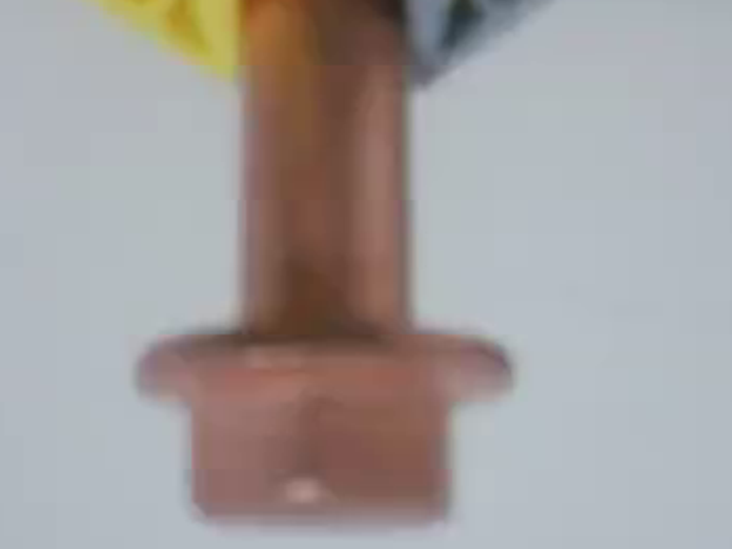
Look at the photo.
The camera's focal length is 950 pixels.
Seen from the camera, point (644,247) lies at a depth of 40.0 centimeters.
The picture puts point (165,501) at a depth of 40.7 centimeters.
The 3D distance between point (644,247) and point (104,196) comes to 22.6 centimeters.
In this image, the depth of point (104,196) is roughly 39.6 centimeters.
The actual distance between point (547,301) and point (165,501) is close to 18.3 centimeters.
